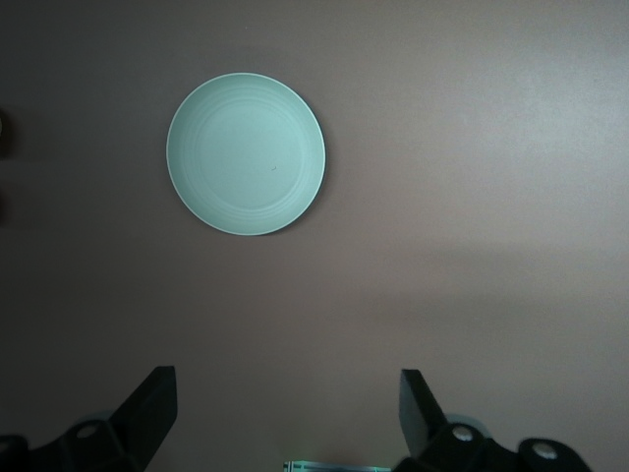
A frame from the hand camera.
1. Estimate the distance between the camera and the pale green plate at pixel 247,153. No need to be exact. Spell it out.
fifty-six centimetres
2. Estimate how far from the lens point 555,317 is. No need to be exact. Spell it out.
sixty centimetres
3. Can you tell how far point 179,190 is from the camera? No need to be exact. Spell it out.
fifty-five centimetres
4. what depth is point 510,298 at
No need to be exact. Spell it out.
fifty-nine centimetres
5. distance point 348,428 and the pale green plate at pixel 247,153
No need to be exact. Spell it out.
forty-eight centimetres
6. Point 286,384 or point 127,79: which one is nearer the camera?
point 127,79
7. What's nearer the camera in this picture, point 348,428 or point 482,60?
point 482,60
